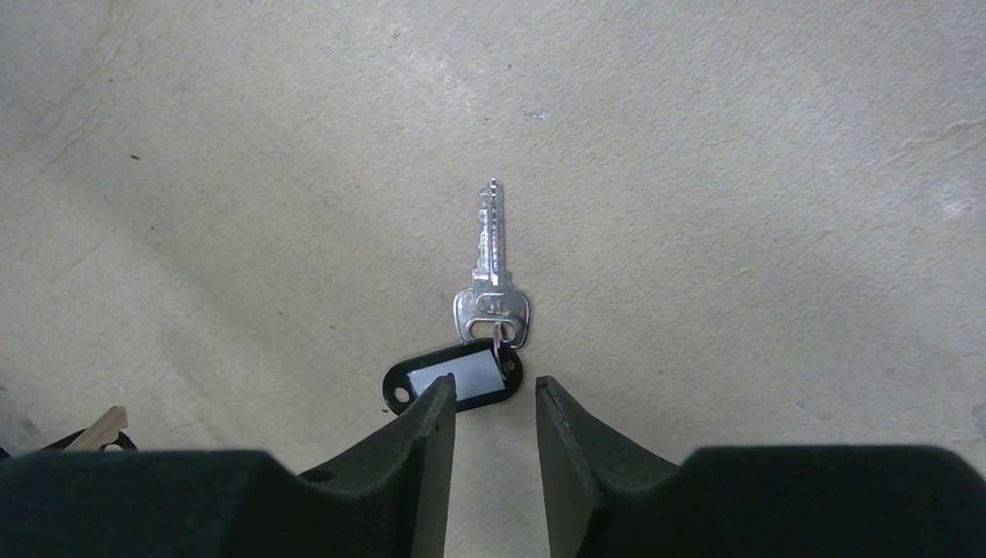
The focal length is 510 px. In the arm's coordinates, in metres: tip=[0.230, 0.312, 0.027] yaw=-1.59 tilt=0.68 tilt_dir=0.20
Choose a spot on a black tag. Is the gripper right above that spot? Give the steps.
Black tag: at (487, 377)
Going straight down, the gripper lands at: (503, 360)
Error right in the image ≈ -0.005 m
Error up in the image ≈ -0.006 m
Image right, in the arm's axes = (cos(yaw), sin(yaw)) = (cos(-1.59), sin(-1.59)) = (-0.019, -1.000)
Image up, in the arm's axes = (-sin(yaw), cos(yaw)) = (1.000, -0.019)
Move = error right × image right + error up × image up = -0.005 × (-0.019, -1.000) + (-0.006) × (1.000, -0.019) = (-0.006, 0.005) m
Goal = tip + move = (0.230, 0.312) + (-0.006, 0.005) = (0.224, 0.317) m
Length of the move = √((-0.006)² + 0.005²) = 0.008 m
Lined up (within 0.02 m)? 0.008 < 0.02, so yes
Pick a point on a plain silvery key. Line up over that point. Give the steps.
Plain silvery key: at (491, 302)
Going straight down, the gripper lands at: (503, 360)
Error right in the image ≈ -0.003 m
Error up in the image ≈ 0.019 m
Image right, in the arm's axes = (cos(yaw), sin(yaw)) = (cos(-1.59), sin(-1.59)) = (-0.019, -1.000)
Image up, in the arm's axes = (-sin(yaw), cos(yaw)) = (1.000, -0.019)
Move = error right × image right + error up × image up = -0.003 × (-0.019, -1.000) + 0.019 × (1.000, -0.019) = (0.019, 0.003) m
Goal = tip + move = (0.230, 0.312) + (0.019, 0.003) = (0.249, 0.315) m
Length of the move = √(0.019² + 0.003²) = 0.019 m
Lined up to begin with (within 0.02 m)? 0.019 < 0.02, so yes
